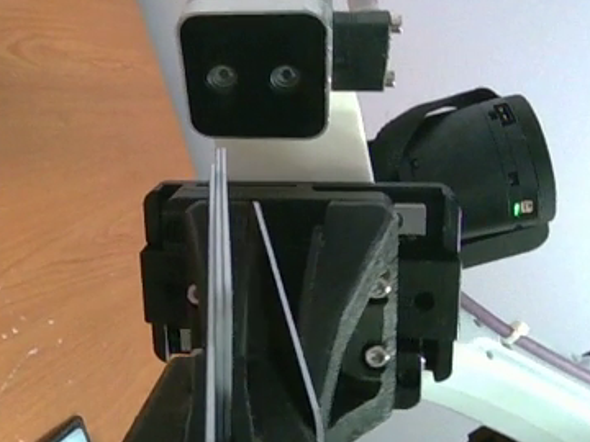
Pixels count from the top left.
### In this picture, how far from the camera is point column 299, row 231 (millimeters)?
192

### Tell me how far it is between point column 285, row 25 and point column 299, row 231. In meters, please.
0.060

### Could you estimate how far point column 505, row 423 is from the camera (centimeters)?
38.5

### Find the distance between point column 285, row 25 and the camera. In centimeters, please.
16.8

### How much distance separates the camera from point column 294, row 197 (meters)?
0.189

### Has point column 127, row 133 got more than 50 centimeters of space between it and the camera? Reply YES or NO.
YES.

